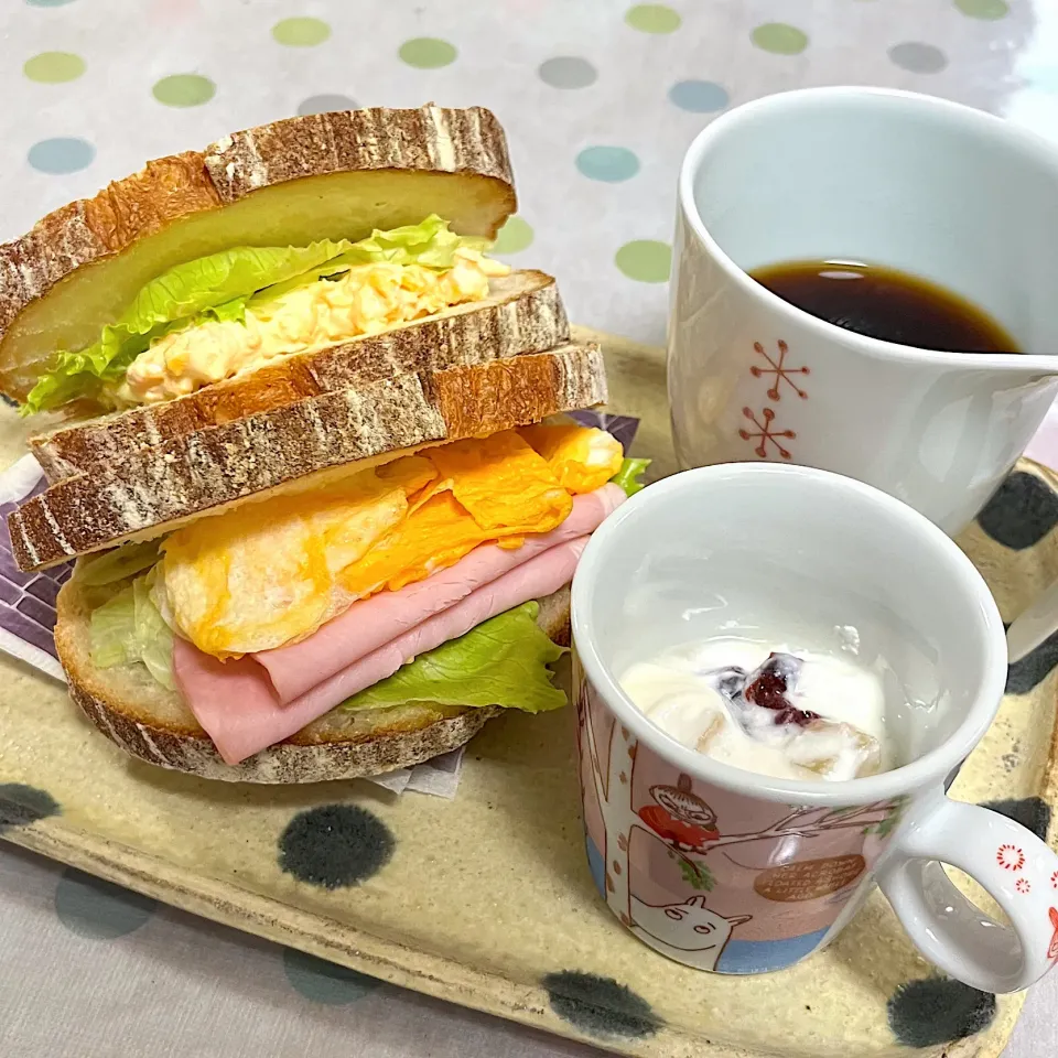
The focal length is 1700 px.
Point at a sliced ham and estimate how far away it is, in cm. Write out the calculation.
Position in the image: (272, 722)
Endpoints: (200, 722), (586, 543)
Span in pixels = √((586 − 200)² + (722 − 543)²) = 425 px
Real span ≈ 8.5 cm
Depth = focal length × real span / span in pixels = 1700 × 8.5 / 425 = 34.0 cm
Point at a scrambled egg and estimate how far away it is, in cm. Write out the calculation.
Position in the image: (370, 532)
Endpoints: (162, 608), (618, 443)
Span in pixels = √((618 − 162)² + (608 − 443)²) = 485 px
Real span ≈ 9.7 cm
Depth = focal length × real span / span in pixels = 1700 × 9.7 / 485 = 34.0 cm
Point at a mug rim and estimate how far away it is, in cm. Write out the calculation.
Position in the image: (772, 783)
Endpoints: (573, 587), (996, 706)
Span in pixels = √((996 − 573)² + (706 − 587)²) = 439 px
Real span ≈ 7.3 cm
Depth = focal length × real span / span in pixels = 1700 × 7.3 / 439 = 28.3 cm
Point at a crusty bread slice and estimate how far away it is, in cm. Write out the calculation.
Position in the image: (299, 451)
Endpoints: (12, 530), (603, 363)
Span in pixels = √((603 − 12)² + (530 − 363)²) = 614 px
Real span ≈ 11.6 cm
Depth = focal length × real span / span in pixels = 1700 × 11.6 / 614 = 32.1 cm
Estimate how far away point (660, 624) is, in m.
0.33
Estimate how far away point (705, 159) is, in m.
0.35
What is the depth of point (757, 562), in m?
0.33
